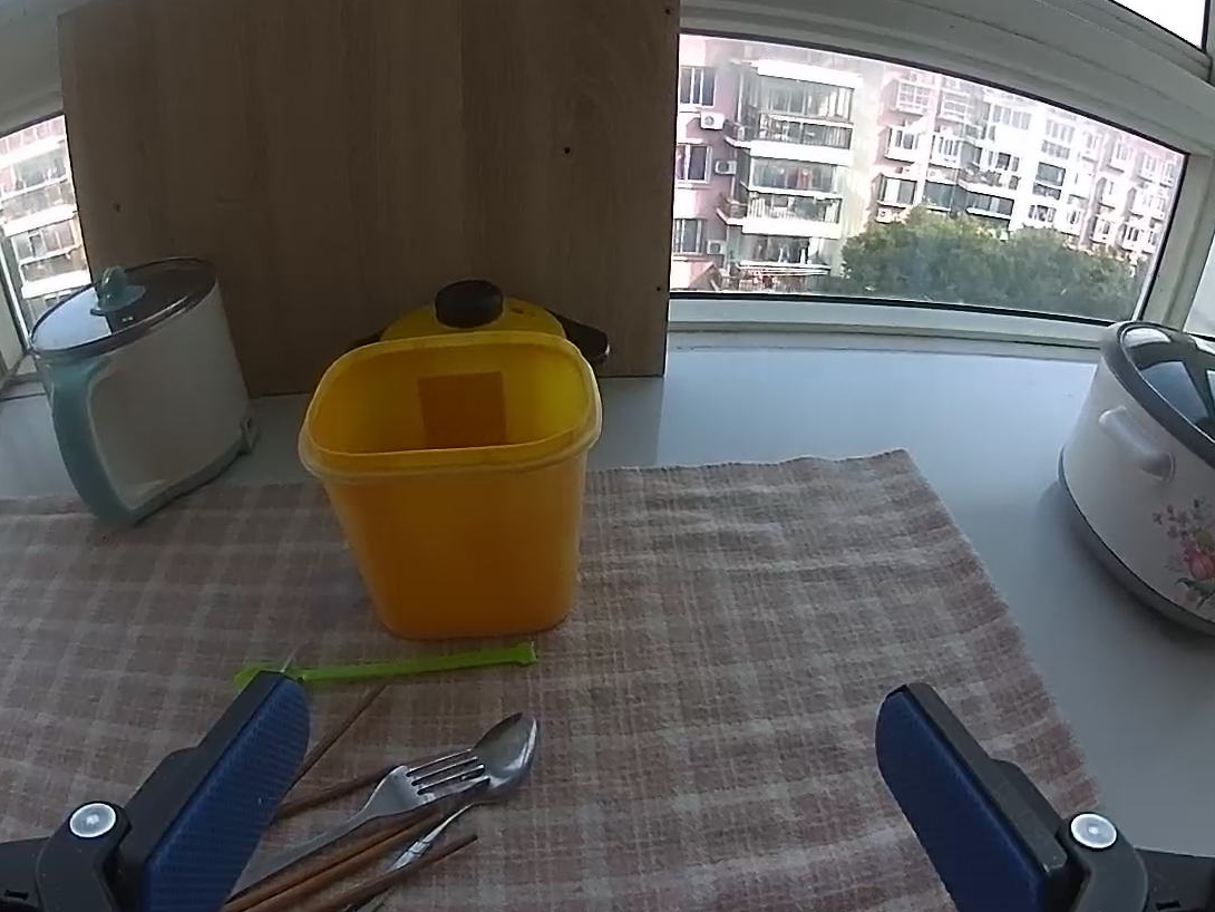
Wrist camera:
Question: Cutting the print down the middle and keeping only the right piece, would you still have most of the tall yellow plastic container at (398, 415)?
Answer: no

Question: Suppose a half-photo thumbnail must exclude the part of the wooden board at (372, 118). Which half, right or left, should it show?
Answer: right

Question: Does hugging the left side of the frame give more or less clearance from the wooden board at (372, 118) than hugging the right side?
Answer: less

